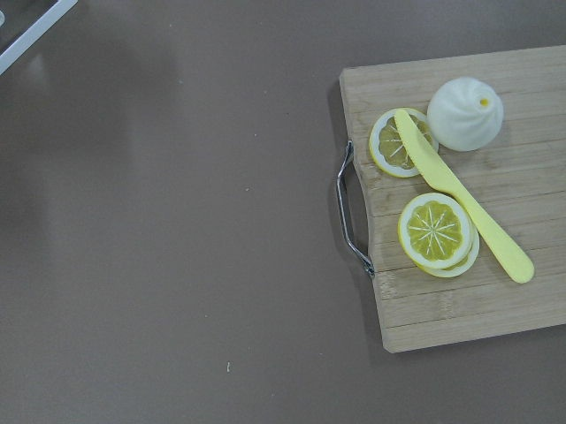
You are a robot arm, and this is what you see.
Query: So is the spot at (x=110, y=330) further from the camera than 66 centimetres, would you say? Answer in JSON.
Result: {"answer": false}
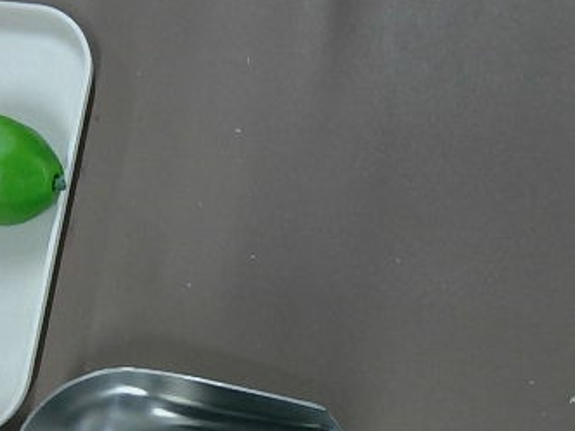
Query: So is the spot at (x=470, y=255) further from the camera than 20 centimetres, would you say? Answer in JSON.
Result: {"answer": true}
